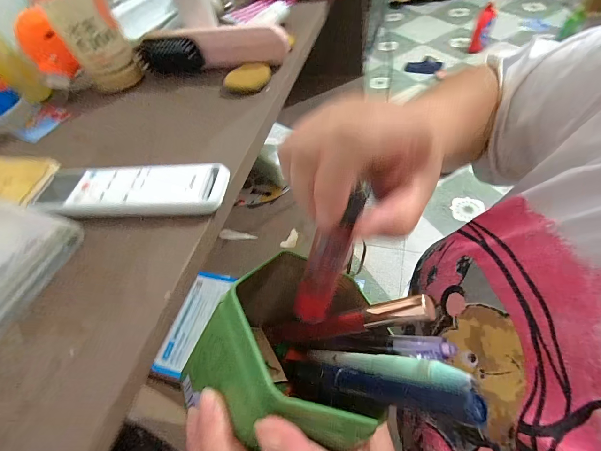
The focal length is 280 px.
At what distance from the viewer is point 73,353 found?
0.174 meters

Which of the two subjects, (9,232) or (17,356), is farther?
(9,232)

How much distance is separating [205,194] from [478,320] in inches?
8.59

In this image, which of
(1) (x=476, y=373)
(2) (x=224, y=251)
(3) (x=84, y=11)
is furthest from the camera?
(2) (x=224, y=251)

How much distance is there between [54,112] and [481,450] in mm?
536

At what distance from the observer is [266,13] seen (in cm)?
37.4

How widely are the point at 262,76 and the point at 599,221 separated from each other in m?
0.310

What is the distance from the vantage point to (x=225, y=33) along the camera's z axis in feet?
1.042

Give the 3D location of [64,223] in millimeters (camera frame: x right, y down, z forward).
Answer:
(-185, -2, 220)

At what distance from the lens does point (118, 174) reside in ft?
0.792

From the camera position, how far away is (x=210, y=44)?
13.11 inches

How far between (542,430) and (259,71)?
37.2 centimetres

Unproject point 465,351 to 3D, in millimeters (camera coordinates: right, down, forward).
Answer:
(118, 90, 201)

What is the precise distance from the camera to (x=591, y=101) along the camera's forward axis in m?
0.194

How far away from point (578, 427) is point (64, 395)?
10.80 inches

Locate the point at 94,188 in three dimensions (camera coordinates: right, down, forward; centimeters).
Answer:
(-17.3, -3.1, 23.6)

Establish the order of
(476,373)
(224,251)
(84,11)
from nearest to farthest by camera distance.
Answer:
1. (476,373)
2. (84,11)
3. (224,251)

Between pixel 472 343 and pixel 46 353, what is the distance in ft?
0.922

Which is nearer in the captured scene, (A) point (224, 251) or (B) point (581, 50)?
(B) point (581, 50)

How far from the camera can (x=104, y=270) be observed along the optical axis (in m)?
0.203

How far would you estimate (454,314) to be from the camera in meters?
0.212

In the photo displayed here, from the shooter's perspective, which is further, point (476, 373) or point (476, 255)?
point (476, 255)

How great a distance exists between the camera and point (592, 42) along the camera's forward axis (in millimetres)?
210
